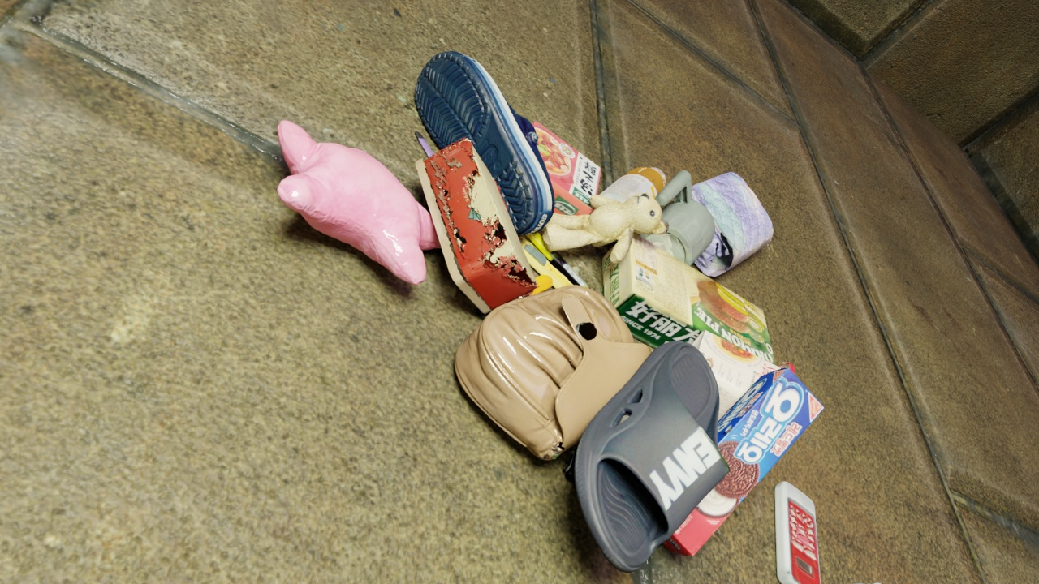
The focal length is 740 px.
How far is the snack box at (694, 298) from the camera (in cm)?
94.2
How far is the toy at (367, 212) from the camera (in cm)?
70.4
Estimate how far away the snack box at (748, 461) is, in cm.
73.1
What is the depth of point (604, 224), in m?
0.850
